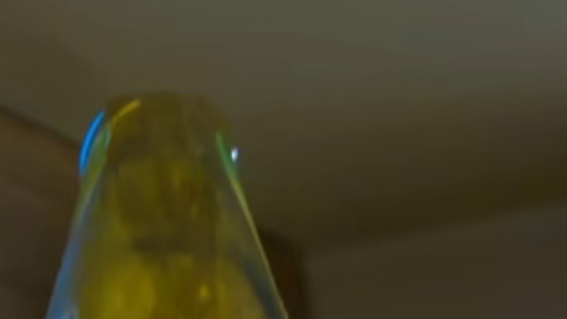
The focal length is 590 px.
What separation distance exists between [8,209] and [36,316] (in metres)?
0.068

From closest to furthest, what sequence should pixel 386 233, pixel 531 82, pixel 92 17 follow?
pixel 92 17 → pixel 531 82 → pixel 386 233

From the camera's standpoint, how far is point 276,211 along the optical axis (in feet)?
2.003

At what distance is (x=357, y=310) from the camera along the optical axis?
0.734 metres

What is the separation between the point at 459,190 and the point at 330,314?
23.3 centimetres

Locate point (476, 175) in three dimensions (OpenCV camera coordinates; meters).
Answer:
(0.176, 0.015, 0.591)

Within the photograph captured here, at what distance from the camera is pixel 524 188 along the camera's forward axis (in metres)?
0.643

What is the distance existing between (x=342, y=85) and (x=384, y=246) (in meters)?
0.383

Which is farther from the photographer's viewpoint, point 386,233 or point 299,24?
point 386,233

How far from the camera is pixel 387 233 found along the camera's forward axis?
0.725 m

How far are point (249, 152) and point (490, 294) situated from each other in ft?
1.185

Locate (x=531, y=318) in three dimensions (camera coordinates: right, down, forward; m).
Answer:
(0.254, 0.166, 0.669)

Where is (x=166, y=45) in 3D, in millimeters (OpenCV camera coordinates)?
(-67, -65, 328)

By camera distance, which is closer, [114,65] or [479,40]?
[114,65]

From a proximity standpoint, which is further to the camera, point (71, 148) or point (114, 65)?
point (71, 148)

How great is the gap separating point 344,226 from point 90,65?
413 mm

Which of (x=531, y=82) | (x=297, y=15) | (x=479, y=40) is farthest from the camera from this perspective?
(x=531, y=82)

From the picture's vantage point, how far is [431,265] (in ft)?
2.360

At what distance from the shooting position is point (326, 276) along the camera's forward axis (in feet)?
2.493

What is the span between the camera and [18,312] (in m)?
0.326

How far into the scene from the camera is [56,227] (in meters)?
0.376

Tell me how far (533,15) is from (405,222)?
0.363 metres

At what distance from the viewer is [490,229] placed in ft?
2.326
